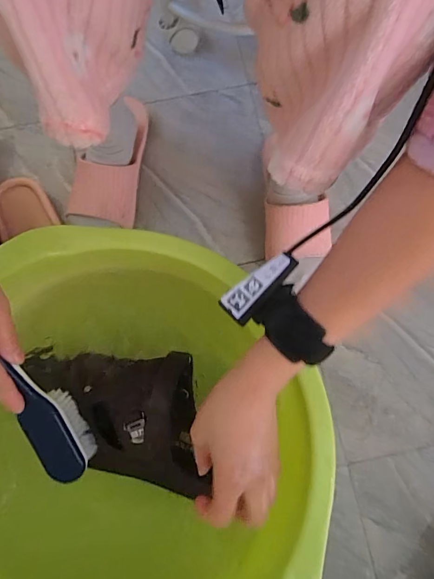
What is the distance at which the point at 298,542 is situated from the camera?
11.68 inches

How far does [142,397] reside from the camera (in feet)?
1.154

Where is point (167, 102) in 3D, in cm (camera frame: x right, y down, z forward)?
(-8.1, -31.0, 59.1)

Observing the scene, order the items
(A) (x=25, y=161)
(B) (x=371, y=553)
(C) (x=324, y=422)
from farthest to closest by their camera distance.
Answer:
(A) (x=25, y=161) → (B) (x=371, y=553) → (C) (x=324, y=422)

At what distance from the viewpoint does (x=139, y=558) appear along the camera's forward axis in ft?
1.166

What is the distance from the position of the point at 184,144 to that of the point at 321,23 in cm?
41.9

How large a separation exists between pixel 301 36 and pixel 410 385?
0.473 m

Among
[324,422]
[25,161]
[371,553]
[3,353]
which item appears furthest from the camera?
[25,161]

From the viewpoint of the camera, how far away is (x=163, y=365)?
36.8 cm

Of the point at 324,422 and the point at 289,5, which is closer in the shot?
the point at 289,5

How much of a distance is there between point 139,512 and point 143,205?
408mm

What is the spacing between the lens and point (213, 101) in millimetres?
601

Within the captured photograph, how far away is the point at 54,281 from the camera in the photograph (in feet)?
1.268

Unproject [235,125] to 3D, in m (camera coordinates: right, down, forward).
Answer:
(0.030, -0.269, 0.586)

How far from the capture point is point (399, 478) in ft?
1.567

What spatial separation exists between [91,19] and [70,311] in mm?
271

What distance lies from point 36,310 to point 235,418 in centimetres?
25.0

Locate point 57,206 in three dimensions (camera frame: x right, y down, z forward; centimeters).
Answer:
(-24.3, -12.7, 54.3)

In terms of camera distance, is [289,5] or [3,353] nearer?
[289,5]

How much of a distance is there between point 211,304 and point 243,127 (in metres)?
0.339

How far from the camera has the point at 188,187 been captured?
56.1cm

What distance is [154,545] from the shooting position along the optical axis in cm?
36.2

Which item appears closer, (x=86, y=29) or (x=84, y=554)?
(x=86, y=29)
